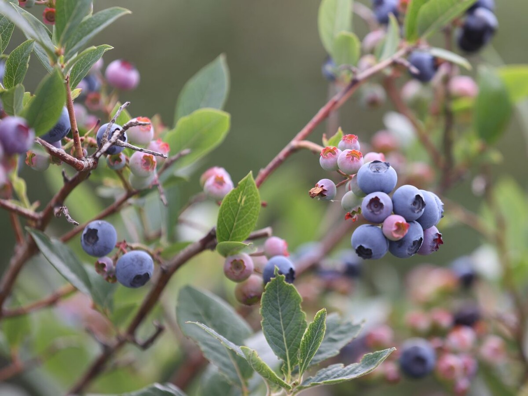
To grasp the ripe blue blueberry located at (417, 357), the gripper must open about 1.5 cm.
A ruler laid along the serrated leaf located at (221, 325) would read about 3.8 cm.
